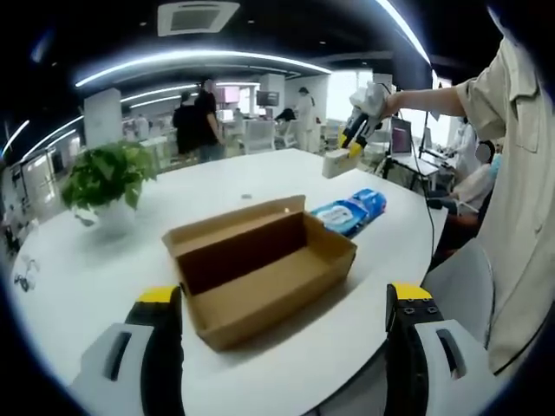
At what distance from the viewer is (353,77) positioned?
417.7 centimetres

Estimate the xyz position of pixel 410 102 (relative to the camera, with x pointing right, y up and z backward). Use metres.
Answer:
(0.330, 0.271, -0.336)

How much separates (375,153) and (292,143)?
5.306 ft

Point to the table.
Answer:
(87, 277)

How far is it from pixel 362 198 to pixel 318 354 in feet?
1.53

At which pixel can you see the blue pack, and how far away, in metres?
(354, 211), 0.507 metres

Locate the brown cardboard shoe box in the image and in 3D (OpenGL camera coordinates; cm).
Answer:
[261,265], at (-4.9, -12.7, -37.5)

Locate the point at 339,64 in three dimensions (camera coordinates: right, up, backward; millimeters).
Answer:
(1631, 4199, -4042)

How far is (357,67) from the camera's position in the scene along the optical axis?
3.86 metres

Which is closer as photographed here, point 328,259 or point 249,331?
point 249,331

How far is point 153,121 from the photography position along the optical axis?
3.94 meters

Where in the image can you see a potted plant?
[107, 177]

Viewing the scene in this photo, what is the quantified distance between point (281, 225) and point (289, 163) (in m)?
0.72

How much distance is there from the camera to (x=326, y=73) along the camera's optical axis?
183.73 inches

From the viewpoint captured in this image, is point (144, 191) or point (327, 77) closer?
point (144, 191)

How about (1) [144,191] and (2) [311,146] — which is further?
(2) [311,146]

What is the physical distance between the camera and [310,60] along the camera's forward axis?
13.080 ft

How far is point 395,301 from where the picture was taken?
7.9 cm

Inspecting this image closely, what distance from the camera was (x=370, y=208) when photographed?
52.8 centimetres

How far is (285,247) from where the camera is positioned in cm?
40.9

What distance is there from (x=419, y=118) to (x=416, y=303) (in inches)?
197.54
